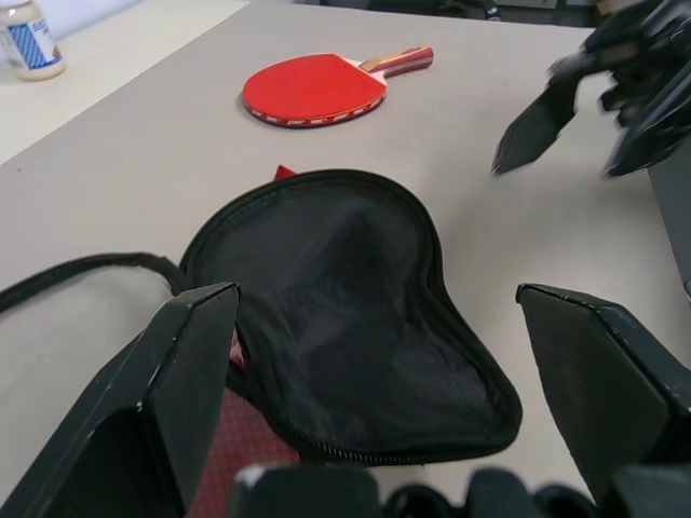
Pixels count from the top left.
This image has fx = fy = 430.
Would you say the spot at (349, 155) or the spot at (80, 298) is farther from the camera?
The spot at (349, 155).
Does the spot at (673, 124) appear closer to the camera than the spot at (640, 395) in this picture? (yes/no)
No.
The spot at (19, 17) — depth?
Roughly 50 centimetres.
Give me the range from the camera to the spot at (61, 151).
Roughly 42 centimetres.
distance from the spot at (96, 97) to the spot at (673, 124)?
Roughly 57 centimetres.
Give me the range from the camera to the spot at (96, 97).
Roughly 51 centimetres.
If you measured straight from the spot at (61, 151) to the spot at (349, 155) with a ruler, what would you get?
Roughly 29 centimetres.
